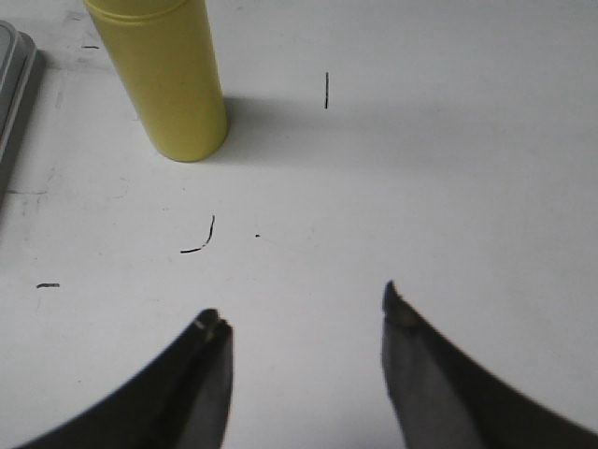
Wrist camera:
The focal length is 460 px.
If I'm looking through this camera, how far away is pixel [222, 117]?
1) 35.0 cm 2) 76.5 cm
1
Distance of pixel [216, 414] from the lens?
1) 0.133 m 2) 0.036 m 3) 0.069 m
3
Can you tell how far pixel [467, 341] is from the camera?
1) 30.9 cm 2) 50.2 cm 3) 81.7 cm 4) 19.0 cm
1
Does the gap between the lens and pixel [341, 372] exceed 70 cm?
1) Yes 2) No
2
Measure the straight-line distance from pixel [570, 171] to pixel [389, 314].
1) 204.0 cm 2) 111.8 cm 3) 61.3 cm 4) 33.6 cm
4
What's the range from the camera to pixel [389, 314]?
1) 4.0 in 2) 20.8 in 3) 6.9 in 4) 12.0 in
1
